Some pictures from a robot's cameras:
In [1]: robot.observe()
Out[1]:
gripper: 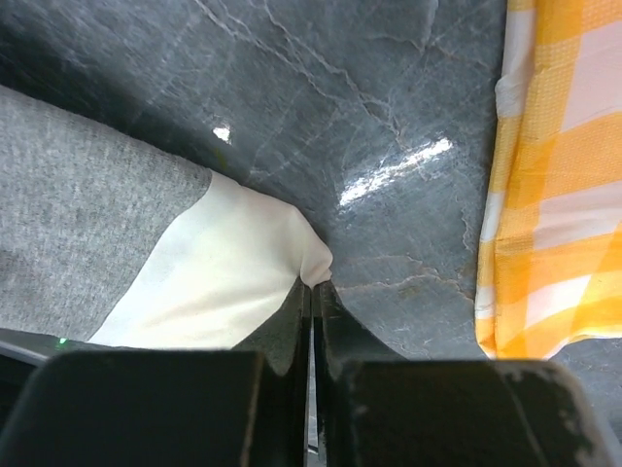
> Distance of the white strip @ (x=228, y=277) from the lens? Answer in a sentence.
The white strip @ (x=228, y=277) appears at a camera distance of 13.3 cm.
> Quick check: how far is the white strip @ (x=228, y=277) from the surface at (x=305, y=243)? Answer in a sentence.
Measured point to point, the white strip @ (x=228, y=277) and the surface at (x=305, y=243) are 3.0 cm apart.
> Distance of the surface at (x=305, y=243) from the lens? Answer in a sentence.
Measured from the camera, the surface at (x=305, y=243) is 12.8 cm away.
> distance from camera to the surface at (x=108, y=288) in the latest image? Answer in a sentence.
The distance from the camera to the surface at (x=108, y=288) in the latest image comes out to 13.0 cm.
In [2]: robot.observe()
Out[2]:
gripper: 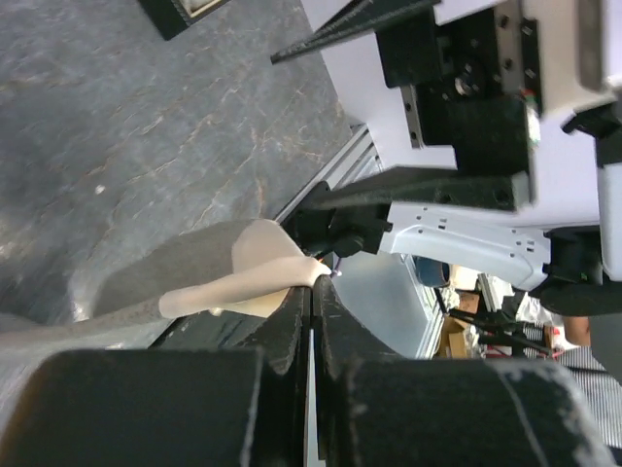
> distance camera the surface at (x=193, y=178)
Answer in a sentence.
From the viewpoint of this photo, the surface at (x=193, y=178) is 43.3 cm away.
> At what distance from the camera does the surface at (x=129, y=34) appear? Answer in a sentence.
The surface at (x=129, y=34) has a depth from the camera of 38.2 cm.
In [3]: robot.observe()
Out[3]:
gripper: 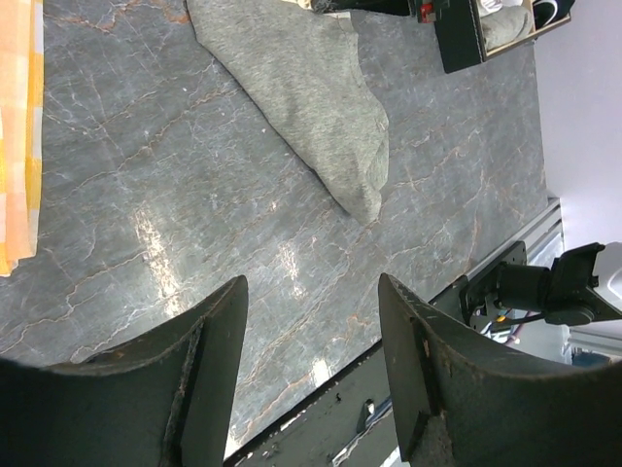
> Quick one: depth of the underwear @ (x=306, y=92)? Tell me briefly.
Measured from the camera, the underwear @ (x=306, y=92) is 27.5 cm away.
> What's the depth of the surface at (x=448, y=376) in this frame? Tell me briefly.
The depth of the surface at (x=448, y=376) is 7.0 cm.
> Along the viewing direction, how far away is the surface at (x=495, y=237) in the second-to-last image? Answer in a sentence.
Measured from the camera, the surface at (x=495, y=237) in the second-to-last image is 45.4 cm away.
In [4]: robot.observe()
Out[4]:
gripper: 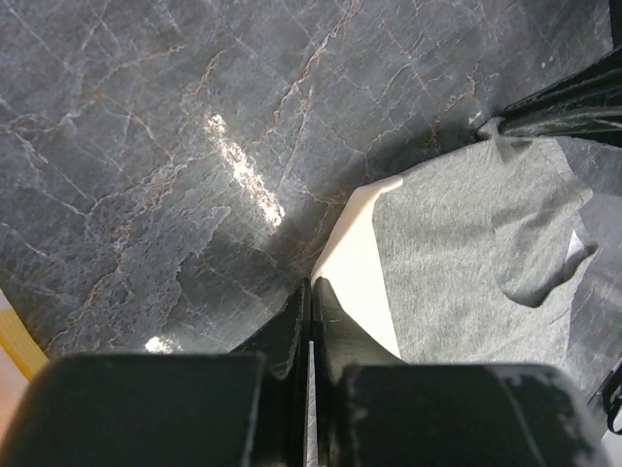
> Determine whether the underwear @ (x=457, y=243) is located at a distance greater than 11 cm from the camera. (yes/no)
yes
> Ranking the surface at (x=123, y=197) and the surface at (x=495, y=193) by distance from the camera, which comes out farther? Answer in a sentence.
Of the two, the surface at (x=123, y=197) and the surface at (x=495, y=193), the farther is the surface at (x=495, y=193).
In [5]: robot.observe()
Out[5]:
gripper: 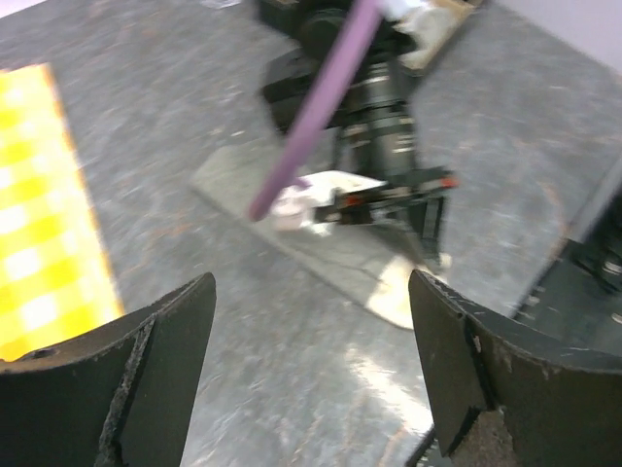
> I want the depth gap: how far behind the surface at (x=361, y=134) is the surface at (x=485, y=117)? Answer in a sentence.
Depth-wise, the surface at (x=485, y=117) exceeds the surface at (x=361, y=134) by 18.3 cm.
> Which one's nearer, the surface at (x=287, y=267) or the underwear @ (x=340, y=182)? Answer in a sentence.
Of the surface at (x=287, y=267) and the underwear @ (x=340, y=182), the lower depth value goes to the underwear @ (x=340, y=182).
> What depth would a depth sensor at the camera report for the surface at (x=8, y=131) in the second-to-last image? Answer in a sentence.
From where the picture was taken, the surface at (x=8, y=131) in the second-to-last image is about 9.4 cm away.
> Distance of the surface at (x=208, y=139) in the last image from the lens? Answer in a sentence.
In camera coordinates, the surface at (x=208, y=139) in the last image has a depth of 43.6 cm.
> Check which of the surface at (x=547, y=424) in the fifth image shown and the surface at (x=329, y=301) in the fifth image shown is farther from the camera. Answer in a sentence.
Comparing how far the surface at (x=547, y=424) in the fifth image shown and the surface at (x=329, y=301) in the fifth image shown are from the camera, the farther is the surface at (x=329, y=301) in the fifth image shown.
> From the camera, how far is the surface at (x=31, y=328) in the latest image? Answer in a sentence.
The depth at the surface at (x=31, y=328) in the latest image is 32.3 cm.
